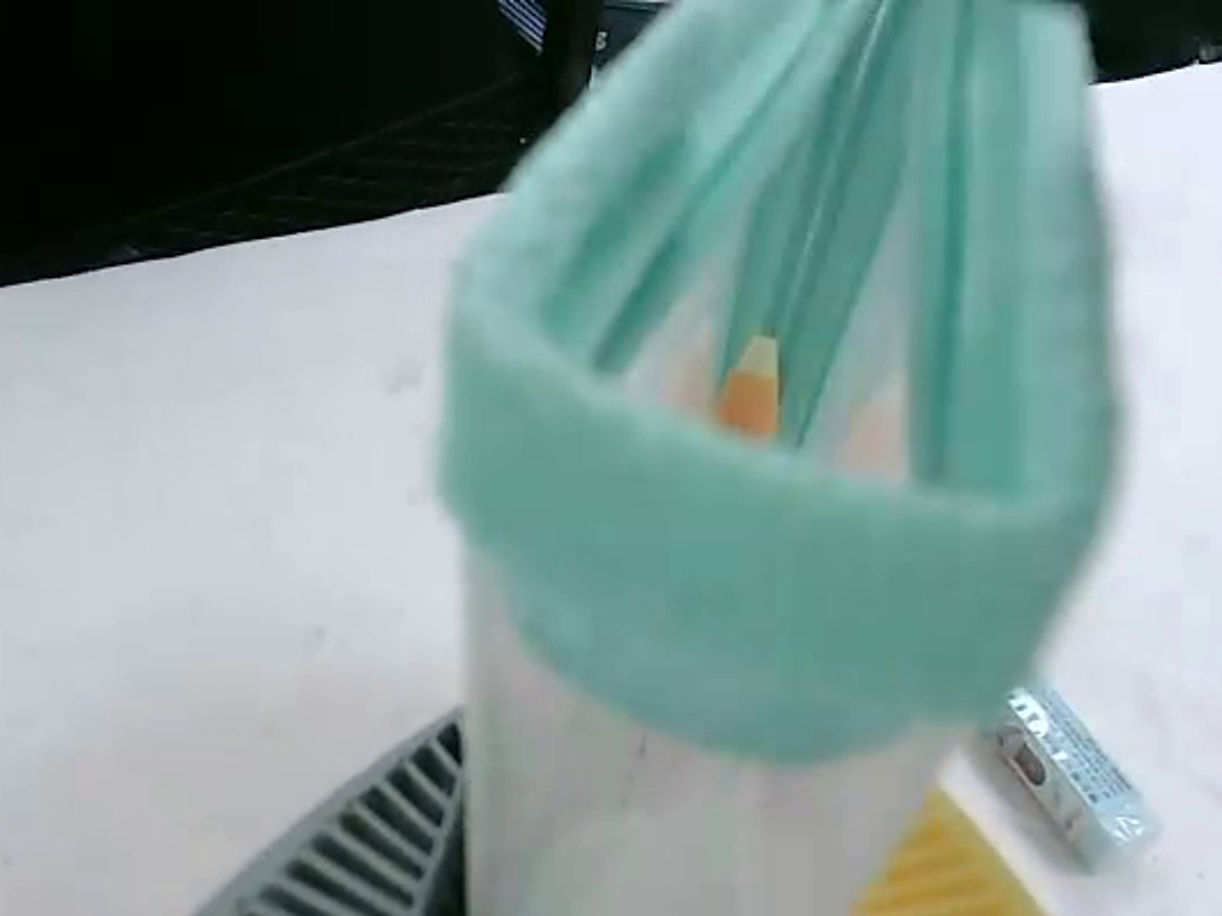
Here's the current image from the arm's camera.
width of the pale-blue box? (in centimeters)
Something like 2.0 centimeters.

What depth would a depth sensor at the camera report for the pale-blue box? (in centimeters)
Approximately 24.5 centimeters.

